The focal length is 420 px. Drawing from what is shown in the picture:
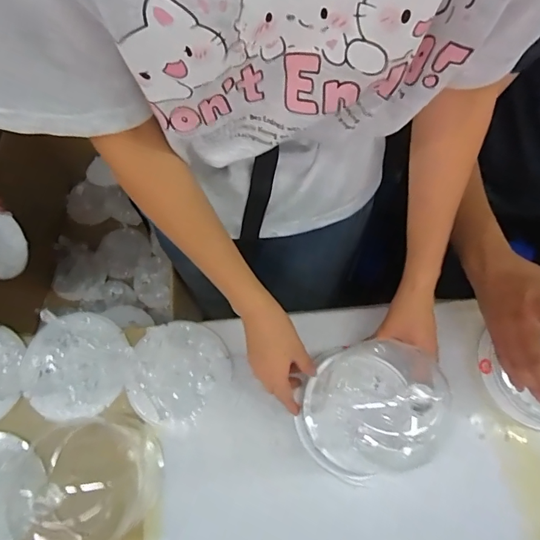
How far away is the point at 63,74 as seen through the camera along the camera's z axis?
0.266 m

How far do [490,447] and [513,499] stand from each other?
5.8 cm

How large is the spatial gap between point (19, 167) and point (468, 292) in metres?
0.875

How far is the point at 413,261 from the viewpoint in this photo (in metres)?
0.500

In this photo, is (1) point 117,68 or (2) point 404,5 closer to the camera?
(2) point 404,5

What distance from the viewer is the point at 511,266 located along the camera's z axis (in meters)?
0.501

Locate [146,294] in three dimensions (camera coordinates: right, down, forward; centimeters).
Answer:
(-29.5, 5.6, 100.2)

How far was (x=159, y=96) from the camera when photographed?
0.280 metres

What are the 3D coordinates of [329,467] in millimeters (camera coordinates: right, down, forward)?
(69, 228, 506)

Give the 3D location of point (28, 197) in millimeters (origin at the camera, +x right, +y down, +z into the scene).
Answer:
(-525, -159, 897)

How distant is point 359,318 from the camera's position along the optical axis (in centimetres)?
61.7

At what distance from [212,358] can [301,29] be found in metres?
0.401

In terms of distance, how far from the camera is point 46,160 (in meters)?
0.943

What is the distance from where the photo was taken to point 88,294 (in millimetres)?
1001

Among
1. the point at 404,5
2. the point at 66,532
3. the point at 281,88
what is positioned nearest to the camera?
the point at 404,5

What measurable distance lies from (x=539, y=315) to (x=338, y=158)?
0.276m

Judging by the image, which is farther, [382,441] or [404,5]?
[382,441]

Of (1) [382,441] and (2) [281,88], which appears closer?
(2) [281,88]

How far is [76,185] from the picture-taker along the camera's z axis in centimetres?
107.4

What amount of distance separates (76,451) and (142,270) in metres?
0.565

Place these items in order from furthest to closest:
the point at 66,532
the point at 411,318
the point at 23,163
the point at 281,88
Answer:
1. the point at 23,163
2. the point at 411,318
3. the point at 66,532
4. the point at 281,88

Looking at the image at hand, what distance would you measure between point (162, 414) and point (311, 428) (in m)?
0.179

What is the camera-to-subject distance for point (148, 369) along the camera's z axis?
539 mm
